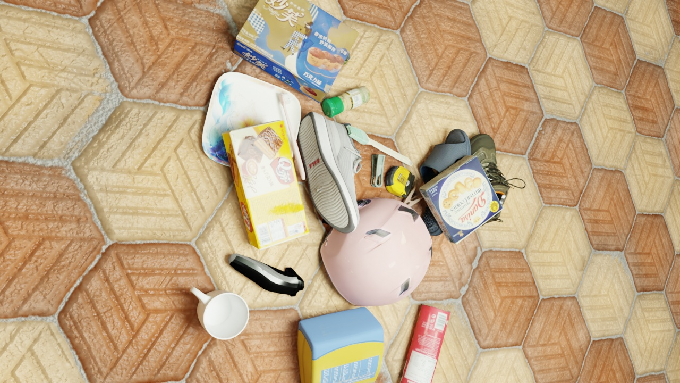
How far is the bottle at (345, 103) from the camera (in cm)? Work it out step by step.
Edges: (322, 110), (369, 93)
Physical size parallel to the image plane ≈ 10.9 cm
Apparent size = √((369 − 322)² + (110 − 93)²) = 50 px
Focal length ≈ 490 px
Distance = focal length × physical size / apparent size = 490 × 10.9 / 50 = 106.8 cm
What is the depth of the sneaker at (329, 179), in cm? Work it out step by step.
Edges: (320, 114), (346, 233)
Physical size parallel to the image plane ≈ 25.1 cm
Apparent size = √((346 − 320)² + (233 − 114)²) = 122 px
Distance = focal length × physical size / apparent size = 490 × 25.1 / 122 = 100.8 cm
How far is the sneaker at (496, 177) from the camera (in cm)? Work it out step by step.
Edges: (480, 133), (501, 222)
Physical size parallel to the image plane ≈ 22.0 cm
Apparent size = √((501 − 480)² + (222 − 133)²) = 91 px
Distance = focal length × physical size / apparent size = 490 × 22.0 / 91 = 118.5 cm
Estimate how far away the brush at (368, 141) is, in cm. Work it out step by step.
Edges: (345, 126), (411, 165)
Physical size parallel to the image plane ≈ 17.1 cm
Apparent size = √((411 − 345)² + (165 − 126)²) = 77 px
Distance = focal length × physical size / apparent size = 490 × 17.1 / 77 = 108.8 cm
